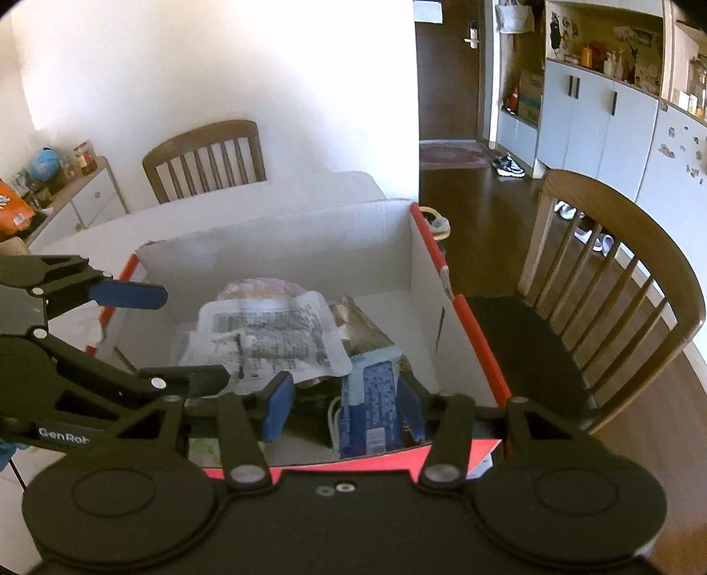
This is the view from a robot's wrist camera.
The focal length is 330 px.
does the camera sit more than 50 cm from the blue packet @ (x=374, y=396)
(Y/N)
N

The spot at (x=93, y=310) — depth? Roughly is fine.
39 cm

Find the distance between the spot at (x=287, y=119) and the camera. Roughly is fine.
106 cm

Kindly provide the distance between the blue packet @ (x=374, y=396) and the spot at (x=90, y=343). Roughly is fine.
39 cm

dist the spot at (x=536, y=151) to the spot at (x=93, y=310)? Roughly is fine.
261 cm

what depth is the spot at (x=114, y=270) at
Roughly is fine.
46 cm

